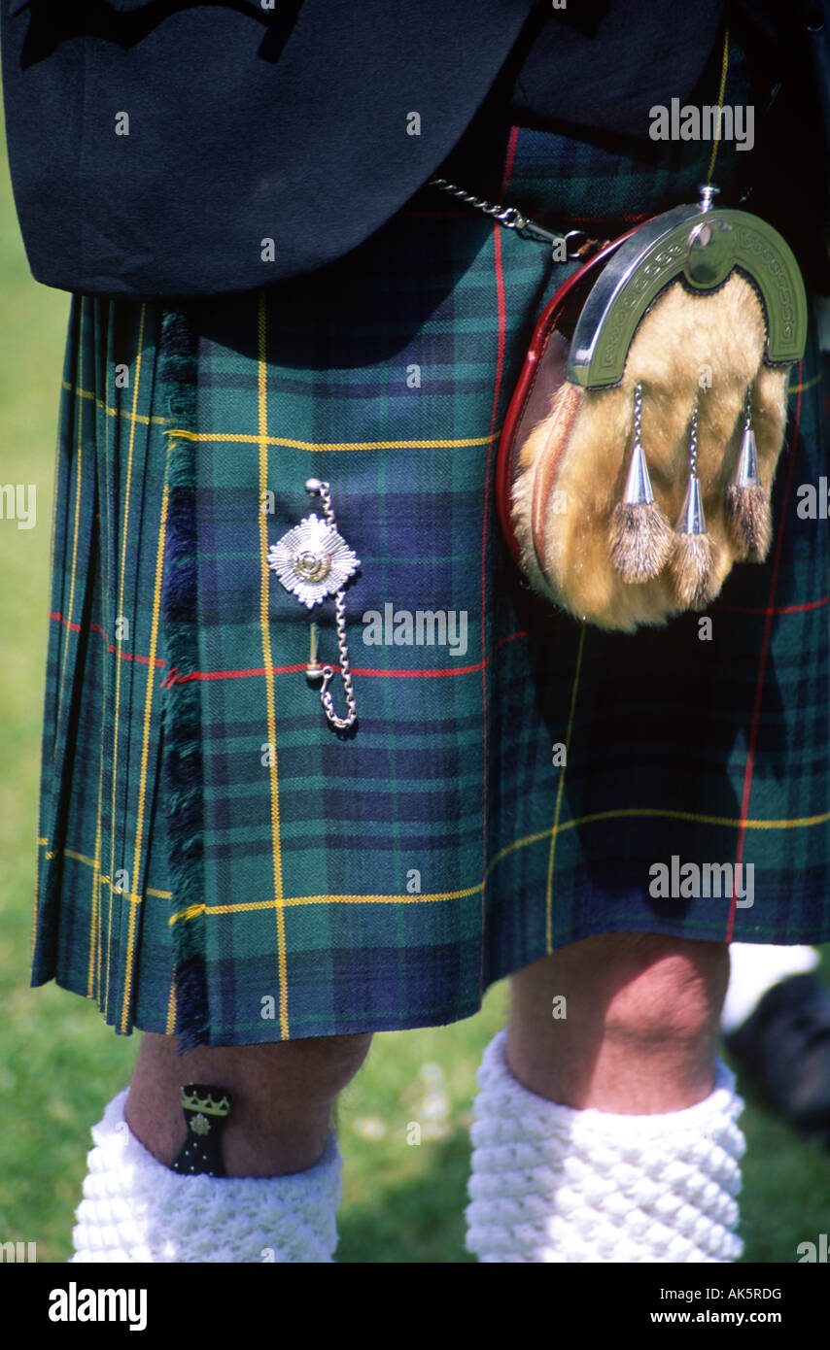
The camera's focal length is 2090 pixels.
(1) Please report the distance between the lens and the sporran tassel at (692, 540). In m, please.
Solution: approximately 0.976 m
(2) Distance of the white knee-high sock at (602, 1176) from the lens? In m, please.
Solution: approximately 1.106 m
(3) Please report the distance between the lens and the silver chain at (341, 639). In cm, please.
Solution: approximately 94.8 cm
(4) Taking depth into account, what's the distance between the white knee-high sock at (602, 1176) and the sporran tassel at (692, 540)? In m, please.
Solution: approximately 0.355 m
